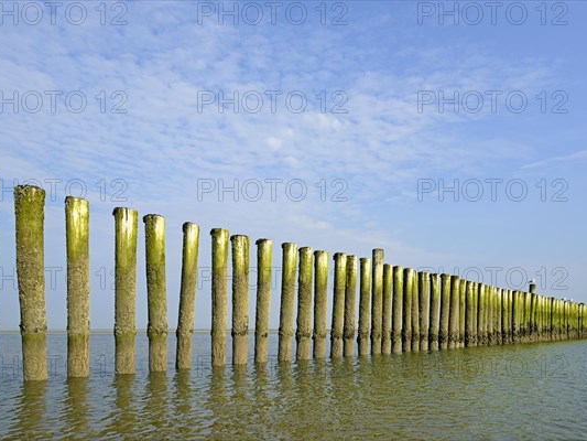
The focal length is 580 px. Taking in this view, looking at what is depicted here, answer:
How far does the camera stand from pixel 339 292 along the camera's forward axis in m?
13.9

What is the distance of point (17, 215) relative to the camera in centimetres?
846

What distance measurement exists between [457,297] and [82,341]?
12.8 metres

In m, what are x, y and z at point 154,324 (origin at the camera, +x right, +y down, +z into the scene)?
(-2.32, 1.74, 9.82)

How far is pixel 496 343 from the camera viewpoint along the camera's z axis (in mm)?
21712

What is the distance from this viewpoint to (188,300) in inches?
406

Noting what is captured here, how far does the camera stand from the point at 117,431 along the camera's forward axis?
589 centimetres

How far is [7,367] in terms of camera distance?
1218cm

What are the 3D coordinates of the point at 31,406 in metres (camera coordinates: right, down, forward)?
(-3.17, 2.25, 7.14)

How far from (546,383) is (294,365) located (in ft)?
16.2

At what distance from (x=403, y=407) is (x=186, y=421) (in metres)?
2.92

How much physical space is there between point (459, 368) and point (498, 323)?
34.2ft

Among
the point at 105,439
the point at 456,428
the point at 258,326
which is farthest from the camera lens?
the point at 258,326

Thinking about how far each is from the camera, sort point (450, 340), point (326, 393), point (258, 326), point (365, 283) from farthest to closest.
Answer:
point (450, 340), point (365, 283), point (258, 326), point (326, 393)

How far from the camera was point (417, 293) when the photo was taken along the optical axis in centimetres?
1699

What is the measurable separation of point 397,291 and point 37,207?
32.7ft

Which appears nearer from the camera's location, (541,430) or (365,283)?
(541,430)

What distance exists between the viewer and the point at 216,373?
10349mm

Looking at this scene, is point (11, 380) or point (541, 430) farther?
point (11, 380)

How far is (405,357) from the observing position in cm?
1456

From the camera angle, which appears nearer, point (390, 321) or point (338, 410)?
point (338, 410)

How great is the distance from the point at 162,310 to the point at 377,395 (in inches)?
152

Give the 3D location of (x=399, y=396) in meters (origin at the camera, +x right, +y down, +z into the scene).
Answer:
(1.55, 2.57, 8.53)
